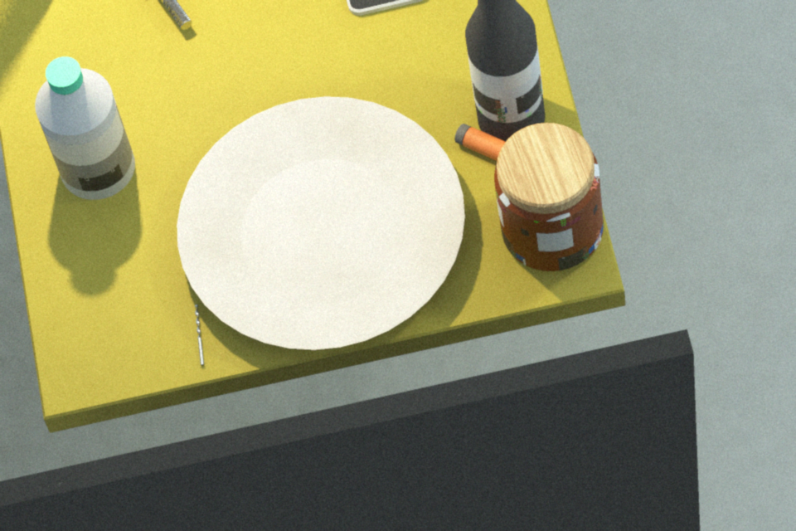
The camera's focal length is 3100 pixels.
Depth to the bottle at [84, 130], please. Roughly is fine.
265 cm
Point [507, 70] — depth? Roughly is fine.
262 cm
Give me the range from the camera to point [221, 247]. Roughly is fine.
270 cm
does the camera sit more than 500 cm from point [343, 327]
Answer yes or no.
no
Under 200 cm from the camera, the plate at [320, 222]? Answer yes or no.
no
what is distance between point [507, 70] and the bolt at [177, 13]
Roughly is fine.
35 cm
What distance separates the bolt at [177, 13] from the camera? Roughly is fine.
281 cm
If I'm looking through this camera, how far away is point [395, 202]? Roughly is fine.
271 cm
